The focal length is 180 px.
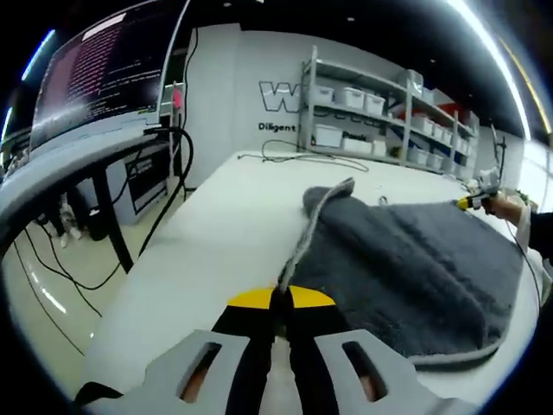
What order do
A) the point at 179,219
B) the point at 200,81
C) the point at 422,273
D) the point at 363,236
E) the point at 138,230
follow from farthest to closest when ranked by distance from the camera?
the point at 200,81
the point at 138,230
the point at 179,219
the point at 363,236
the point at 422,273

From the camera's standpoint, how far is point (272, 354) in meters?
0.09

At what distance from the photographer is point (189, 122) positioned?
7.122 ft

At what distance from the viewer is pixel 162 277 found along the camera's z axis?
13.6 cm

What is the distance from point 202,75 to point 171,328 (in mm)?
2819

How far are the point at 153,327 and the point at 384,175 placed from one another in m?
0.79

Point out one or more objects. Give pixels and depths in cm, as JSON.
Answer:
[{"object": "large white table", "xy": [216, 233], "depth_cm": 21.7}, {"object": "white wall bearing large lettering", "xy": [281, 97], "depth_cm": 235.3}]

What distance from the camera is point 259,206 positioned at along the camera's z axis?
304 millimetres

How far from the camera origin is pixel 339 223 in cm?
22.1

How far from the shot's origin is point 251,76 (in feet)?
7.13

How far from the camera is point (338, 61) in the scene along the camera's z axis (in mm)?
2141

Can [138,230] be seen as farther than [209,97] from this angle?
No

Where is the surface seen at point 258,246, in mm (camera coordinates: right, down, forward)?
(-23, 47, 200)

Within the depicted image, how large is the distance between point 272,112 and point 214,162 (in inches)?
44.28

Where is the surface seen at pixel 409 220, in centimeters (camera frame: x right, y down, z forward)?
(23.5, 2.7, 26.4)

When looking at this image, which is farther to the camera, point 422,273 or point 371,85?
point 371,85

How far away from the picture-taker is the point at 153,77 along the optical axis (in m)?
0.14

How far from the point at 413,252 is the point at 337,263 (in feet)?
0.29
